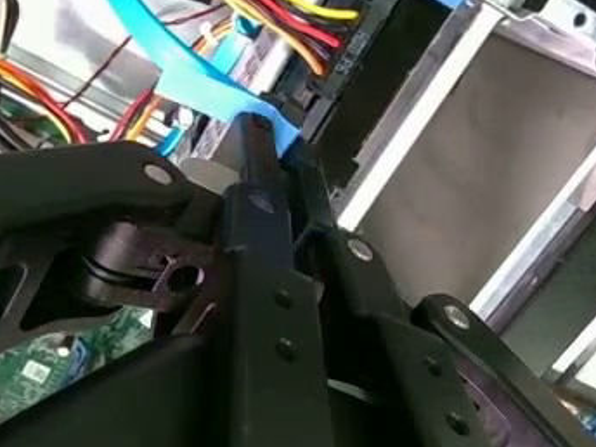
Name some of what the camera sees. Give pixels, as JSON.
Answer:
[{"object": "flat blue cable", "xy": [137, 23]}]

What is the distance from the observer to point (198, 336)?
0.297 feet

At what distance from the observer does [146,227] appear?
0.347 ft

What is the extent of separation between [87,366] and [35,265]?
26.3 cm

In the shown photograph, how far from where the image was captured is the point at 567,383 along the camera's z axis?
16.65 inches

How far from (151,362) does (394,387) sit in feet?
0.105

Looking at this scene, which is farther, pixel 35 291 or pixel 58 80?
pixel 58 80

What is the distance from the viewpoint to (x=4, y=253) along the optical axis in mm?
84

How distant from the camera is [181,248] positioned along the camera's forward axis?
0.363 ft

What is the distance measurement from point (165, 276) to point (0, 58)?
169 millimetres

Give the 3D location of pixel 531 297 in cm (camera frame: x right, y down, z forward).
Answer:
(5.9, 1.9, 18.3)

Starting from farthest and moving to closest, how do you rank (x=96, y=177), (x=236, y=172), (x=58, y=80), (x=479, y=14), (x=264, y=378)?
(x=58, y=80), (x=479, y=14), (x=236, y=172), (x=96, y=177), (x=264, y=378)

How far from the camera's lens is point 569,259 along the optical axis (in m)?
0.179

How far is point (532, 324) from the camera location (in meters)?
0.185

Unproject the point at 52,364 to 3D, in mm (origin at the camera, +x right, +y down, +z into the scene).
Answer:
(-132, 76, 357)

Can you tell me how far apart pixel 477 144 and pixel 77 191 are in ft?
0.681

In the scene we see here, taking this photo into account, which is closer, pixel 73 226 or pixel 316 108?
pixel 73 226

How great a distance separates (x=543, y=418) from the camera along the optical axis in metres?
0.107
